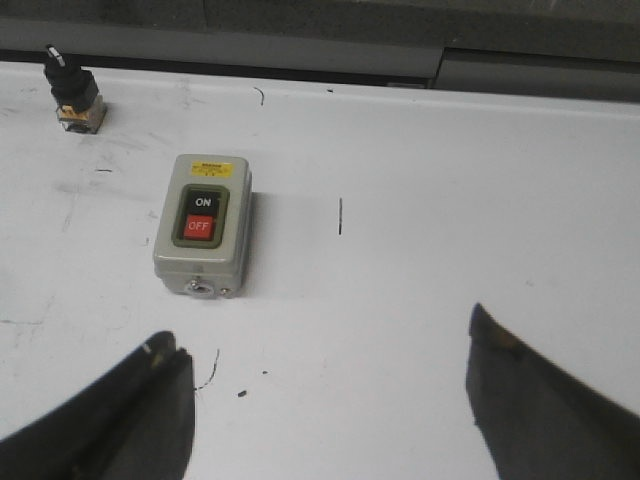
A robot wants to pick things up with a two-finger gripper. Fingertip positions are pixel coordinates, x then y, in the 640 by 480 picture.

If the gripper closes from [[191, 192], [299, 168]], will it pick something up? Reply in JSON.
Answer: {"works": false, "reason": "finger_hits_object"}

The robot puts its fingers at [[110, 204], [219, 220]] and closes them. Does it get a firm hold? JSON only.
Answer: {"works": false, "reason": "finger_hits_object"}

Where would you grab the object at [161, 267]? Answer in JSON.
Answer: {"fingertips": [[155, 224], [259, 230]]}

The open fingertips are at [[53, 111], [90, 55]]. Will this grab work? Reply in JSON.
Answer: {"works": true}

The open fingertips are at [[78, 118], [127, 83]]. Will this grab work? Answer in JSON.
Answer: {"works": false, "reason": "misses"}

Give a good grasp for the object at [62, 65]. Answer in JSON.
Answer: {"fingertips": [[36, 90], [101, 71]]}

